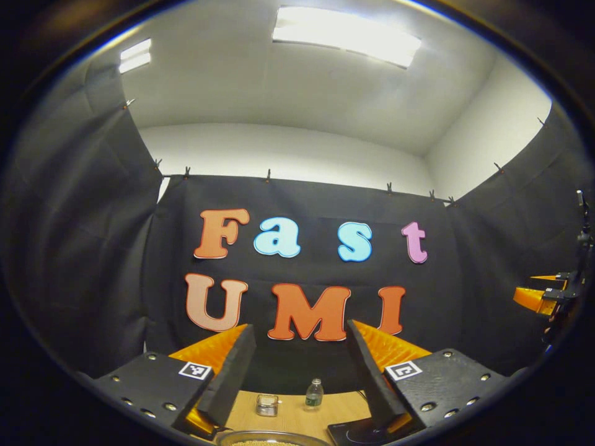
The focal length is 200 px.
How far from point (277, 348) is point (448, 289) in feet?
2.398

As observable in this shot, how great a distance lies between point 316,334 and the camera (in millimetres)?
593

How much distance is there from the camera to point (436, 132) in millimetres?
1454

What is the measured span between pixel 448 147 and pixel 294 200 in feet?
6.085

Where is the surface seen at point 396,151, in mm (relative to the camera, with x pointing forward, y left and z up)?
(1835, -1070, 886)

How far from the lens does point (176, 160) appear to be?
1.382 metres

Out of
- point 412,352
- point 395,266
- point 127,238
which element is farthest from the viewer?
point 395,266

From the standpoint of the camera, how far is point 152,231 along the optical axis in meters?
0.641

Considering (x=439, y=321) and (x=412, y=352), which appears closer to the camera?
(x=412, y=352)

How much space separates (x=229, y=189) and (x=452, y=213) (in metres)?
1.139

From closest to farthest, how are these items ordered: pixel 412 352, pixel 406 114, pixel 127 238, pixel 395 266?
pixel 412 352 → pixel 127 238 → pixel 395 266 → pixel 406 114

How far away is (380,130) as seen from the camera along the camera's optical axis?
66.94 inches

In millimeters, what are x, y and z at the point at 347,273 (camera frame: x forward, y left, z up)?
(709, -189, -216)

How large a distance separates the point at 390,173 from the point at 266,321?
1.710 m

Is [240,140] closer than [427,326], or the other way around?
[427,326]

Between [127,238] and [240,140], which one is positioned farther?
[240,140]

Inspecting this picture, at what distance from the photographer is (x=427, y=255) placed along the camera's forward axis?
0.712 meters

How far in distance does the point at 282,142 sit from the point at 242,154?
1.236ft

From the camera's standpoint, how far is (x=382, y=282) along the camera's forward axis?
0.676 metres

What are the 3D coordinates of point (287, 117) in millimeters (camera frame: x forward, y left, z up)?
(1682, 98, 1170)

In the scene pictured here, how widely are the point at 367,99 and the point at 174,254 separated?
1920 mm

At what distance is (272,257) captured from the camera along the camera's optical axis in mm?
745

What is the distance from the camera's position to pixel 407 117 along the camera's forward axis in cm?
143.3
